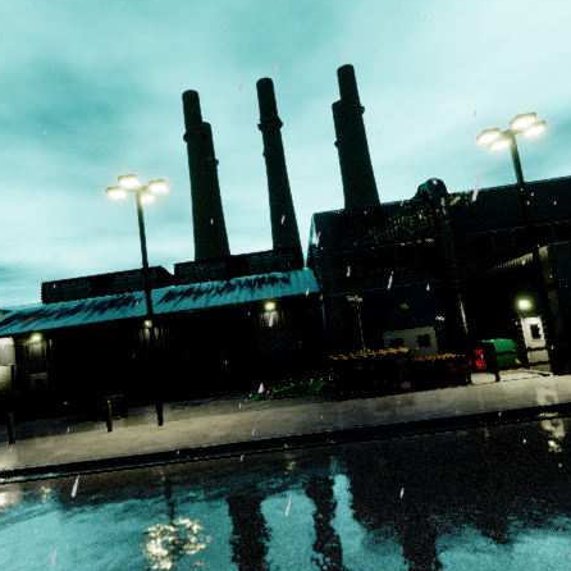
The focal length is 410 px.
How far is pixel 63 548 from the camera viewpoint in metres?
6.42

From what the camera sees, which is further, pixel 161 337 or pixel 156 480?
pixel 161 337

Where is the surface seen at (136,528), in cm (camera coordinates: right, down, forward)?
(-261, 426, 691)

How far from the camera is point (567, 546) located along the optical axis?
4941 mm

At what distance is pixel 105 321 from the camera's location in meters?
25.6

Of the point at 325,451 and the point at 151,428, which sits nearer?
the point at 325,451

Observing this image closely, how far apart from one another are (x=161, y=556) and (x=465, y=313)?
20.7m

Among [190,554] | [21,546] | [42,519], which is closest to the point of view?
[190,554]

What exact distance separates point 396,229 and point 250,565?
21854 mm

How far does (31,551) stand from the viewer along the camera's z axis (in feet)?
21.2

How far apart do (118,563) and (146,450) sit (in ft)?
20.8

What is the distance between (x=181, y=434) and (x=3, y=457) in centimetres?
607

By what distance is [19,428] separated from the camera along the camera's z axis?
21.7 m

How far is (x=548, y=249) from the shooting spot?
53.0ft

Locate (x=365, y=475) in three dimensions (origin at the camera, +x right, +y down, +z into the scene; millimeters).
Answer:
(1594, 3865, 8190)

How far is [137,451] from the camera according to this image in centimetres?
1174

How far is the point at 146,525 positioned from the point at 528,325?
1773 centimetres

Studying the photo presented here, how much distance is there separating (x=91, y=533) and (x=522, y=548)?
21.9 feet

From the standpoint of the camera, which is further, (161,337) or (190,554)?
(161,337)

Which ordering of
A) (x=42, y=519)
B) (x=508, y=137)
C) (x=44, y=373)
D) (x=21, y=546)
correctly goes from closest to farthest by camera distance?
1. (x=21, y=546)
2. (x=42, y=519)
3. (x=508, y=137)
4. (x=44, y=373)

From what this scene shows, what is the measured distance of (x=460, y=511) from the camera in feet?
20.2

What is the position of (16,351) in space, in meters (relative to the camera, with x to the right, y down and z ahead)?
(-21.50, 5.37, 31.65)

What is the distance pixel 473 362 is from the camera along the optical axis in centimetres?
2094
